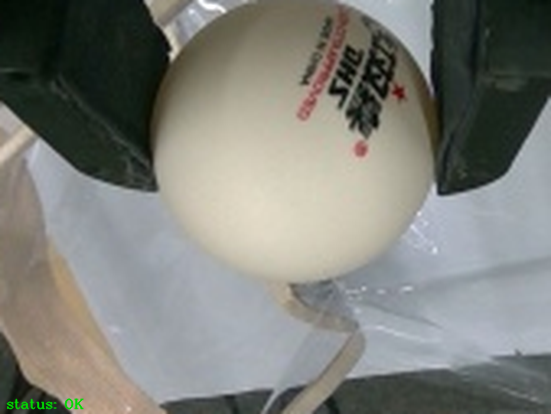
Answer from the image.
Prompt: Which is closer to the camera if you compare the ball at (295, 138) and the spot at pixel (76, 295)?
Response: ball at (295, 138)

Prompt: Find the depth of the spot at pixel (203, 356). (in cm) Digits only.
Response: 44.4

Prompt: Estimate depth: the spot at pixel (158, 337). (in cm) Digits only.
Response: 44.7

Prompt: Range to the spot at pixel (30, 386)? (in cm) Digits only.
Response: 27.4

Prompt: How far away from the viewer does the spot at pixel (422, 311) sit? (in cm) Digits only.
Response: 38.4

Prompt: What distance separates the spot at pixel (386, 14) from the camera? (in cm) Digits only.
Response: 31.8

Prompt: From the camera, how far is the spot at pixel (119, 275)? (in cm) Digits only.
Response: 43.2

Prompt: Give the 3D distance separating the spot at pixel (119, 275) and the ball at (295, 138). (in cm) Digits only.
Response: 37.4

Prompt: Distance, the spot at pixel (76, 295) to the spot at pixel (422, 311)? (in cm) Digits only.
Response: 20.9

